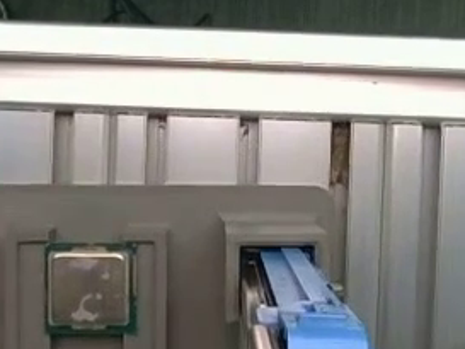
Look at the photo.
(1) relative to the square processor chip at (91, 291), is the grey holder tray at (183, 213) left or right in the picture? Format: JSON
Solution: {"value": "right"}
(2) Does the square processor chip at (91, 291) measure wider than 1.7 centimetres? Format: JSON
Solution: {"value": true}
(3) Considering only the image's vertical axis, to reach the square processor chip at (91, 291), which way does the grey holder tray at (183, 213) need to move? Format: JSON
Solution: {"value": "down"}
